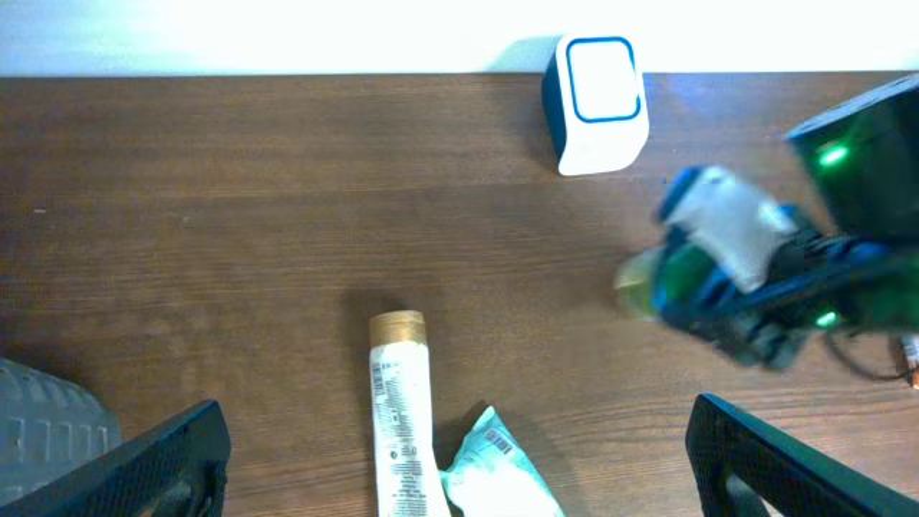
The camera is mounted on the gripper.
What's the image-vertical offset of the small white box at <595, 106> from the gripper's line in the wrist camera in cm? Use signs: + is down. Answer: -0.6
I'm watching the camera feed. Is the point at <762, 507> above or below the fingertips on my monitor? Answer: below
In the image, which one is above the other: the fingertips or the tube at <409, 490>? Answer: the fingertips
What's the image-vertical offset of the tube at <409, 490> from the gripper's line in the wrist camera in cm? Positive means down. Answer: 23.6
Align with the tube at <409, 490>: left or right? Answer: left
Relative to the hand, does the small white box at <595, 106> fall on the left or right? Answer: right
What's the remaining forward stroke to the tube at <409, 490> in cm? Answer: 16.5
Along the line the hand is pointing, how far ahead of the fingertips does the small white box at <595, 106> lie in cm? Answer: 40.7
